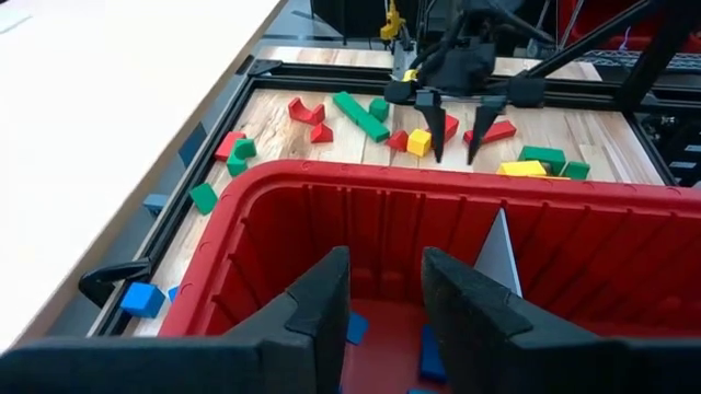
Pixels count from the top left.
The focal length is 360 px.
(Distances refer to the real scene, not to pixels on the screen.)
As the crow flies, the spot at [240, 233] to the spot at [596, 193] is 0.275 meters.
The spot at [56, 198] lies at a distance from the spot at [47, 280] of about 0.140 meters.
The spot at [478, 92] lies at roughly 0.415 meters from the camera.
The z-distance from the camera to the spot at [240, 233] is 0.265 meters.
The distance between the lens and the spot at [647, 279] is 0.330 meters.
